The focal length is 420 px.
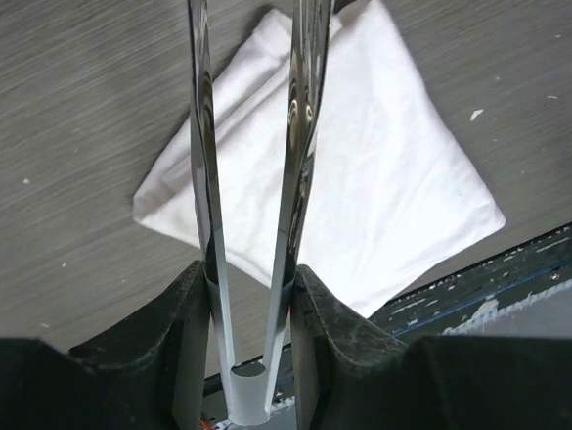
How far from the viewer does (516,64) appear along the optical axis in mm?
303

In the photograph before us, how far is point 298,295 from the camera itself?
0.111 m

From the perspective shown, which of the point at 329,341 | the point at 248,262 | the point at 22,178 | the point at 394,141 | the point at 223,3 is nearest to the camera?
the point at 329,341

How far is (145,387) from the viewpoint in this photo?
53 millimetres

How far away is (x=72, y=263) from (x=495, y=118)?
0.330 metres

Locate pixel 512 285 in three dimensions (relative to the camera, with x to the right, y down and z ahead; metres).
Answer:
(0.260, 0.081, 0.505)

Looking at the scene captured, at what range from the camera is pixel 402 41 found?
0.244 m

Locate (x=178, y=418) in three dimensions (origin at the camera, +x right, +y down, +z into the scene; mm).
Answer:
(-19, 37, 75)

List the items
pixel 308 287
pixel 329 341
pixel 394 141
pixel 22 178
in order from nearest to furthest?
pixel 329 341
pixel 308 287
pixel 22 178
pixel 394 141

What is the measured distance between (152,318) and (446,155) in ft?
0.902

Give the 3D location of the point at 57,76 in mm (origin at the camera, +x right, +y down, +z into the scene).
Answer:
(-119, -72, 210)

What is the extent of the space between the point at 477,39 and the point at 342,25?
0.108 meters

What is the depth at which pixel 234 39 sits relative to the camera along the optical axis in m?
0.228

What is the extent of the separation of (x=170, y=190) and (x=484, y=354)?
0.799 feet

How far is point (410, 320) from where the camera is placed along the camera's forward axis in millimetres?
488

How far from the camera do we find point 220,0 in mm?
213

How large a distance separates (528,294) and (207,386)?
0.521 m

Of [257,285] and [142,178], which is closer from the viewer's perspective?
[142,178]

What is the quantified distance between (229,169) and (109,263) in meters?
0.125

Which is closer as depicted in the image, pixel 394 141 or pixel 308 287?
pixel 308 287

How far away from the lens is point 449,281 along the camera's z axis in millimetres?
463

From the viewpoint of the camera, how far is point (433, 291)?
46.4cm
